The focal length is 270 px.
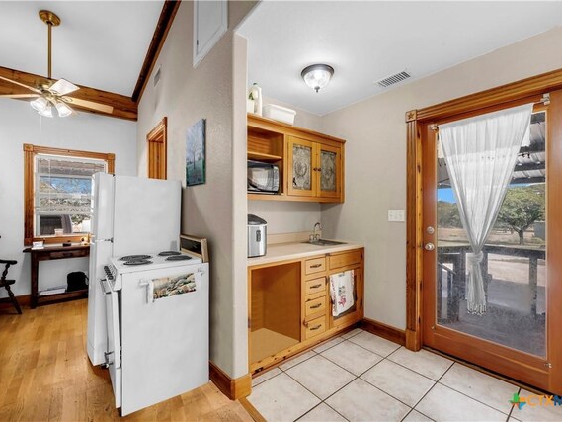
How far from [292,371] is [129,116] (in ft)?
14.6

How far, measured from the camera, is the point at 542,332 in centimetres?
193

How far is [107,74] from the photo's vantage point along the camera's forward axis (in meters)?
3.71

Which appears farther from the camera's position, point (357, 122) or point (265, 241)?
point (357, 122)

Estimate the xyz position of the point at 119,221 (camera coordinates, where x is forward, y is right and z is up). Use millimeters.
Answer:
(2122, -1298, -87)

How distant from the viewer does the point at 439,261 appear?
2.47 m

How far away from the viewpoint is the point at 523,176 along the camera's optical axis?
2018 mm

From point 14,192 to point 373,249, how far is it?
15.7ft

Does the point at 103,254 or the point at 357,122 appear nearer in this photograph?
the point at 103,254

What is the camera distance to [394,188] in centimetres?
268

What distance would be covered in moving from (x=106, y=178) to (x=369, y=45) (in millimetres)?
2308

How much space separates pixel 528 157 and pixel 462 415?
1841 mm

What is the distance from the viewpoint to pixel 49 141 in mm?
3910

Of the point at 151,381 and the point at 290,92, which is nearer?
the point at 151,381

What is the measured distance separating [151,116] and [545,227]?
4.30 m

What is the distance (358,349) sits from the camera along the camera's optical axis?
251 cm

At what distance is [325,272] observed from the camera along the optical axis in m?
2.54

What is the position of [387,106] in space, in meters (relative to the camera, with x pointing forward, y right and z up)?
(2.75, 1.09, 1.07)

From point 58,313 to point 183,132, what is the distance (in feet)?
9.41

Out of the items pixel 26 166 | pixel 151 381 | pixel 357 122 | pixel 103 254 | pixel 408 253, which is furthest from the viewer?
pixel 26 166

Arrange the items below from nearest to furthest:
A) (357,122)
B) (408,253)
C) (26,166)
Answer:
(408,253)
(357,122)
(26,166)

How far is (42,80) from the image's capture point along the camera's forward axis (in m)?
2.70

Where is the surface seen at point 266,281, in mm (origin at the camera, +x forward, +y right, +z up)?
(2715, -152, -714)
